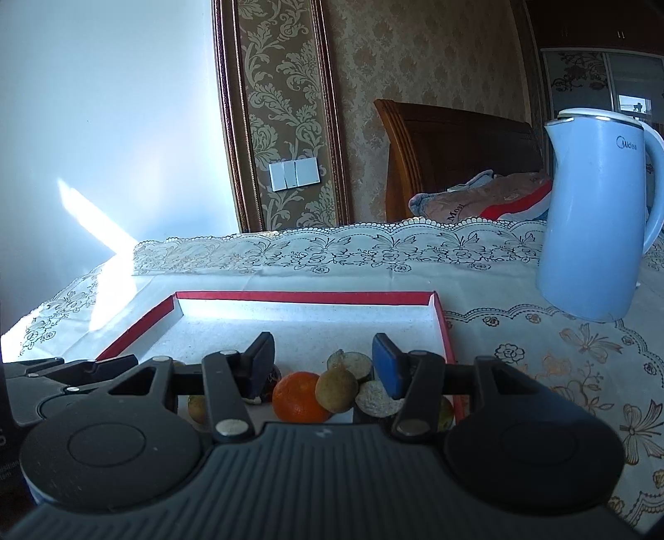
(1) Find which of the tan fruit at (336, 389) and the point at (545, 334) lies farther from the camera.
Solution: the point at (545, 334)
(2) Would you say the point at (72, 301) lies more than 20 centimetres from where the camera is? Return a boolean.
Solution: true
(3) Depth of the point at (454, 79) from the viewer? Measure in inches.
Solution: about 54.9 inches
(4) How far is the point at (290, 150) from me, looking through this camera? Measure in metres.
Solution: about 0.963 metres
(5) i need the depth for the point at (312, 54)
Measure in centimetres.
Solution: about 90.1 centimetres
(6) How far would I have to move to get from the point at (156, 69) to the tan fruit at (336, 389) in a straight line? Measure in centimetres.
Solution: about 99.8 centimetres
